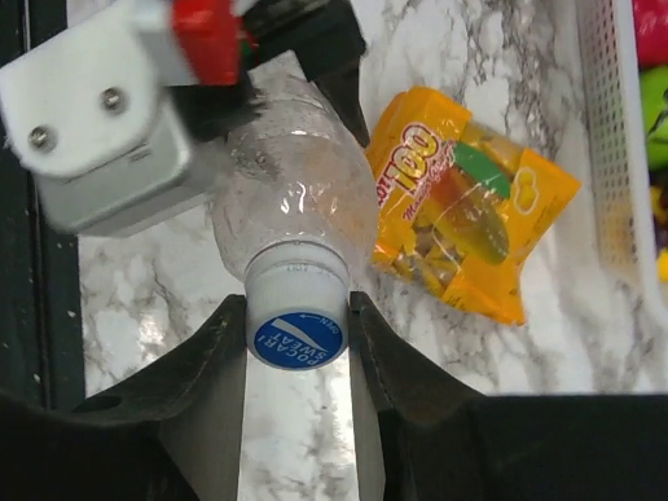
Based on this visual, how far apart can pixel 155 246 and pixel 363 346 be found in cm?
35.2

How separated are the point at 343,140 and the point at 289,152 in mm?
25

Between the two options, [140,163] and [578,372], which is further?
[578,372]

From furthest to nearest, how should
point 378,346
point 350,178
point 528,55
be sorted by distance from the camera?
point 528,55, point 350,178, point 378,346

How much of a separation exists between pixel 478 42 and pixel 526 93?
0.06 metres

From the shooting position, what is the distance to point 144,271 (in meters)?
0.42

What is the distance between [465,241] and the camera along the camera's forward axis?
38.8cm

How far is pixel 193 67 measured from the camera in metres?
0.10

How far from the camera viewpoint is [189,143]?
0.11 m

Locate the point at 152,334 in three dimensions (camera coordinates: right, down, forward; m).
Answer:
(-0.153, 0.071, 0.426)

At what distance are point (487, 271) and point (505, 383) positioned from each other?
0.13 meters

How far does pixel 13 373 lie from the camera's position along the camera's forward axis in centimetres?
41.4

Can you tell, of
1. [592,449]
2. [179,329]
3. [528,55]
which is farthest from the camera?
[528,55]

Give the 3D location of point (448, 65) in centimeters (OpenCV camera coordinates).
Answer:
(10.1, -16.4, 44.8)

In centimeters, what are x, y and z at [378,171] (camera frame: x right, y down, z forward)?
(3.3, -5.8, 37.5)

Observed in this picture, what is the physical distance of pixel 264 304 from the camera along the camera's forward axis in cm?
13.0

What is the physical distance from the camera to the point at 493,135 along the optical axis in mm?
389

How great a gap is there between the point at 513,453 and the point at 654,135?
437mm

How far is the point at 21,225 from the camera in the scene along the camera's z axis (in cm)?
41.3

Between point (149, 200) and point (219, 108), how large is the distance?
0.088ft

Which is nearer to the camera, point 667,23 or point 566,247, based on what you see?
point 667,23

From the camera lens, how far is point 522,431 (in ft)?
0.11

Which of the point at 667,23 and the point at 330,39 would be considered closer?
the point at 330,39
